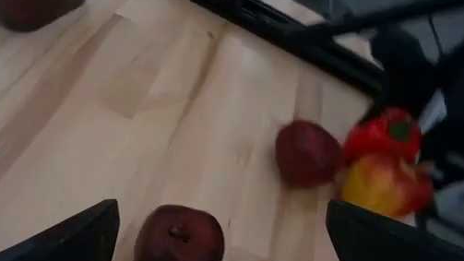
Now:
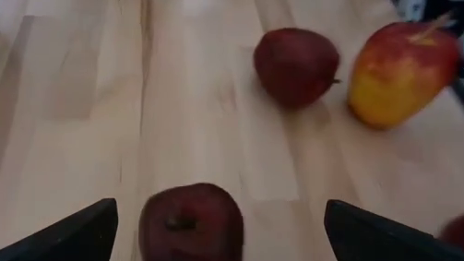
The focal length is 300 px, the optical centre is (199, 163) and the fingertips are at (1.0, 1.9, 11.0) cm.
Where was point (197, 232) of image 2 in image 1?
[188, 245]
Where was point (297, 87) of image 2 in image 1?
[302, 172]
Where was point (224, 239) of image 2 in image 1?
[206, 260]
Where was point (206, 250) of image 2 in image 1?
out of view
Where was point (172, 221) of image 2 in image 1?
[175, 230]
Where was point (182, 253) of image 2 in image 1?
[172, 255]
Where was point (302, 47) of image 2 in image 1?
[318, 145]
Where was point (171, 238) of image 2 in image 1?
[169, 241]
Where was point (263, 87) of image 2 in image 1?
[275, 160]
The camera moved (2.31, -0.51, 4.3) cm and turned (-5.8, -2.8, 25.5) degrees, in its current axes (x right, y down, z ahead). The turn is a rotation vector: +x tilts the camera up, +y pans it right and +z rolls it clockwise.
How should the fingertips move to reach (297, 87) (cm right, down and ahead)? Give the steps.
Match in image 1: (302, 172)
Lens distortion: small
Without the rotation = (302, 172) rotated by (5.8, 2.8, -25.5) degrees = (306, 93)
Parallax in x = 306 - 297 = 9 px, too small to triangulate
Estimated depth ≈ 26.2 cm
Right of the camera = (x - centre x) × depth / focal length = (297 - 199) × 26.2 / 300 = 8.6 cm
Down from the camera = (y - centre y) × depth / focal length = (87 - 163) × 26.2 / 300 = -6.6 cm
Offset = (right, down, depth) - fingertips = (8.6, -6.6, 26.2) - (1.0, 1.9, 11.0) = (7.6, -8.5, 15.2) cm
Would the fingertips close on that exact spot? no
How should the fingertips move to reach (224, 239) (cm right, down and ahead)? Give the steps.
Match in image 1: (206, 260)
Lens distortion: small
Without the rotation = (206, 260) rotated by (5.8, 2.8, -25.5) degrees = (254, 214)
Parallax in x = 254 - 224 = 30 px
Pixels from centre = 254 - 199 = 55 px
Depth = (focal length × move right - pixels from centre × move ahead) / parallax = (300 × 2.31 - 55 × 4.3) / 30 = (693 - 236.5) / 30 = 456.5 / 30 = 15.2 cm
Right of the camera = (x - centre x) × depth / focal length = (224 - 199) × 15.2 / 300 = 1.3 cm
Down from the camera = (y - centre y) × depth / focal length = (239 - 163) × 15.2 / 300 = 3.9 cm
Offset = (right, down, depth) - fingertips = (1.3, 3.9, 15.2) - (1.0, 1.9, 11.0) = (0.3, 2.0, 4.2) cm
Would the fingertips close on that exact spot? no
